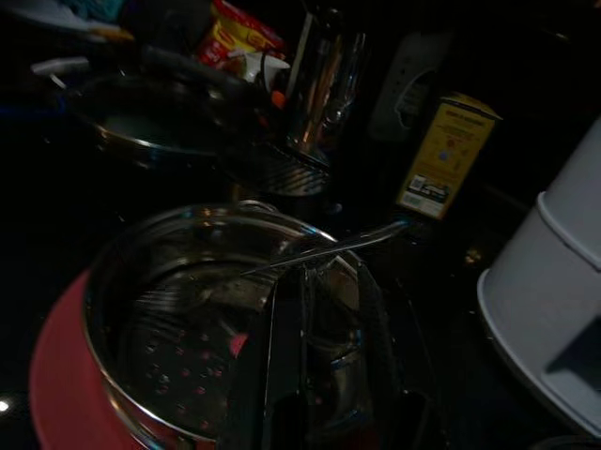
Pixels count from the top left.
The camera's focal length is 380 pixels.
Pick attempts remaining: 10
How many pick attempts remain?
10 pick attempts
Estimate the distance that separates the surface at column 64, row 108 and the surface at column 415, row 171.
0.429 m
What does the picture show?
A dim kitchen scene with a shiny metal pot in front of the gripper, and a lidded pan, a yellow box and a white container around it.
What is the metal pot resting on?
The metal pot is on a round, reddish-pink object.
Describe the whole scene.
A dark, cluttered surface holds a shiny metal pot on a reddish-pink round base, with a thin metal utensil across its rim. Behind it are a pan with a glass lid, a red and yellow packet, a shiny metal cylinder and a yellow box. A large white container stands at the right, and dark gripper fingers reach in from the bottom.
